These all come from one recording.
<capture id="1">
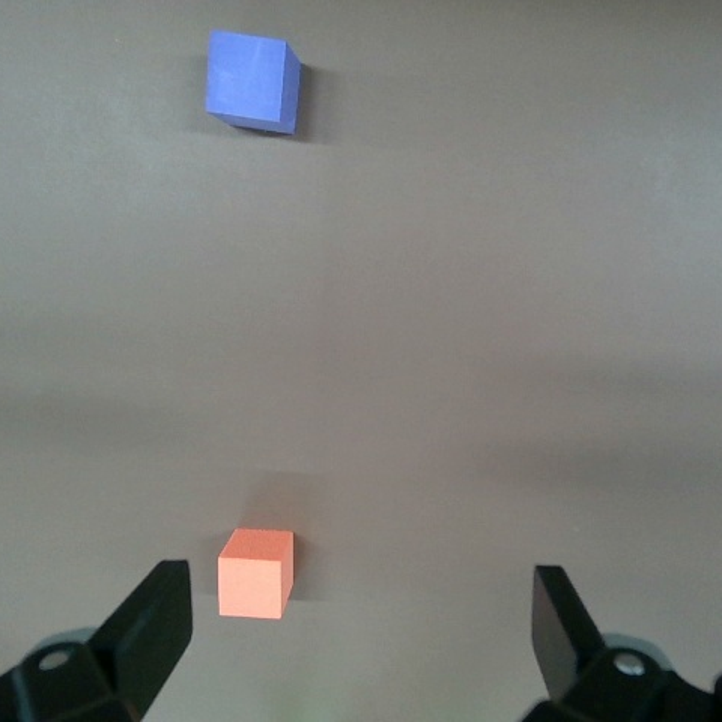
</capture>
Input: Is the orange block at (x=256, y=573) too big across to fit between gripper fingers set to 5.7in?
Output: no
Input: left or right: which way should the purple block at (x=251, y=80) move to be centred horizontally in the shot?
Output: right
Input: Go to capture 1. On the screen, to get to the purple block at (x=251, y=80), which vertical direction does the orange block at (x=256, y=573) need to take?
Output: up
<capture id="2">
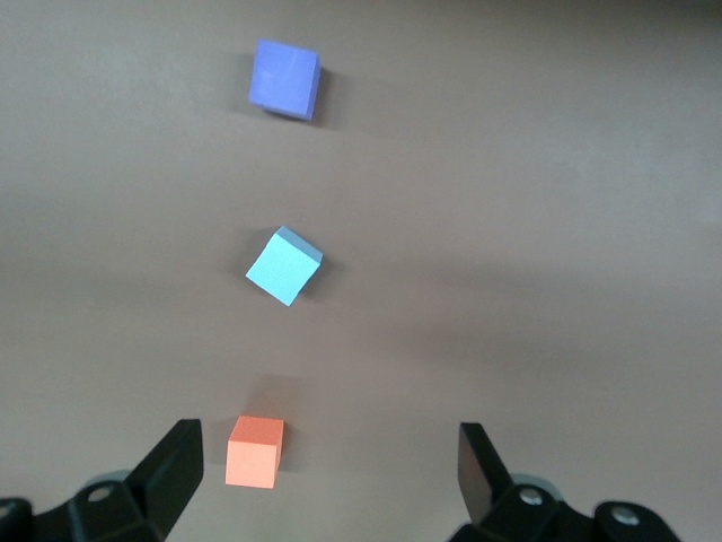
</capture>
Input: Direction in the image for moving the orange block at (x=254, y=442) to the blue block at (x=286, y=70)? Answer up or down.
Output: up
